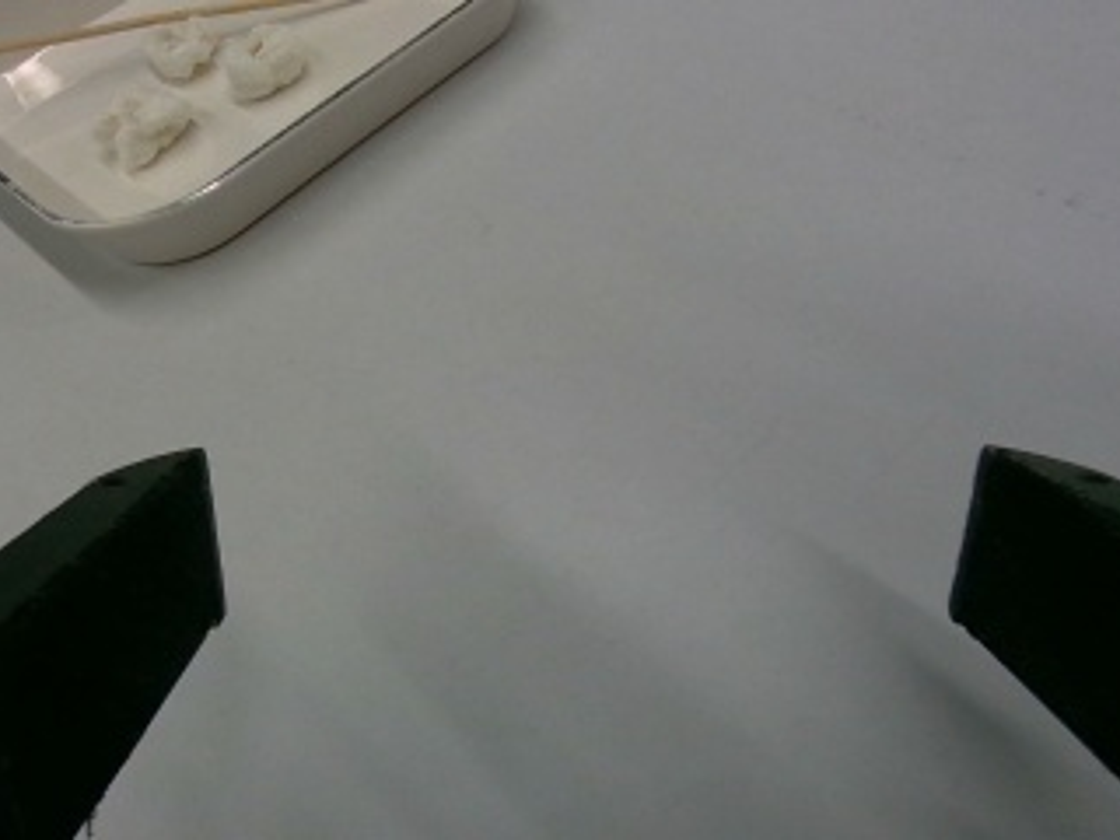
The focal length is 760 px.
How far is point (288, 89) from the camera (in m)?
0.210
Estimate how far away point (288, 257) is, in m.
0.173
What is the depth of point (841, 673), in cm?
10.5
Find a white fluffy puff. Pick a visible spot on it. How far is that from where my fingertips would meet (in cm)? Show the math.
Where the fingertips would meet: at (573, 463), depth: about 11.2 cm
White fluffy puff: at (264, 61), depth: about 20.5 cm
Ahead = object depth - fingertip depth = 20.5 - 11.2 = 9.3 cm
Right of the fingertips: about -7.6 cm
Down from the fingertips: about -10.4 cm
Distance = sqrt(ahead^2 + right^2 + down^2) = sqrt(9.3^2 + (-7.6)^2 + (-10.4)^2) = 15.9 cm
